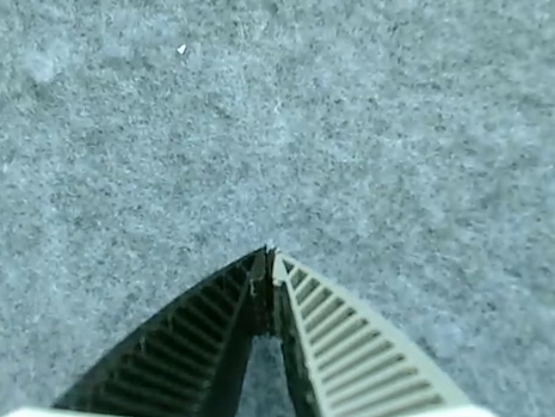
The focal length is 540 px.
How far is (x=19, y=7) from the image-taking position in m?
0.14

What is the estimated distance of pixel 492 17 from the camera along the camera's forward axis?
4.55 inches

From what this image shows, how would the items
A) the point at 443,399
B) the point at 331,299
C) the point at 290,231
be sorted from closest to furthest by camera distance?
the point at 443,399, the point at 331,299, the point at 290,231

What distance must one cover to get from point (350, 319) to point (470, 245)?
3.6 centimetres

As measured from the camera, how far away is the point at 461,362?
0.382 ft

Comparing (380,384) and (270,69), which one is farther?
(270,69)

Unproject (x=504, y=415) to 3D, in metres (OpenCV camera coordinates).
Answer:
(0.048, 0.043, 0.114)

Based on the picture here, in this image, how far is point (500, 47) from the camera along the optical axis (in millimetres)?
115

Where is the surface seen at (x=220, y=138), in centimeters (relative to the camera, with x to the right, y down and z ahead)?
(-1.4, -1.7, 12.9)

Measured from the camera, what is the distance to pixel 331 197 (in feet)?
0.41

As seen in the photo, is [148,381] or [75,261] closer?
[148,381]

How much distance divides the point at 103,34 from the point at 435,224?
9.4cm

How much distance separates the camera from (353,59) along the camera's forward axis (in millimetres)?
122

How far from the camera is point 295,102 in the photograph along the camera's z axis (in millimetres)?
125

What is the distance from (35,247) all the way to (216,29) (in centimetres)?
7.3

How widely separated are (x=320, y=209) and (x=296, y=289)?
2.4 centimetres

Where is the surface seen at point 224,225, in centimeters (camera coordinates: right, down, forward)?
(-1.3, 0.4, 12.9)

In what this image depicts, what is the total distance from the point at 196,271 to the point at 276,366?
29 millimetres

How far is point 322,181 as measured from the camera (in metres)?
0.12

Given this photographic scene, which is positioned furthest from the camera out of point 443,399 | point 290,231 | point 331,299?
point 290,231

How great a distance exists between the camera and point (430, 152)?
119mm

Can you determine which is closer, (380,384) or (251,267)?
(380,384)

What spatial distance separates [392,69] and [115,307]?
0.288ft
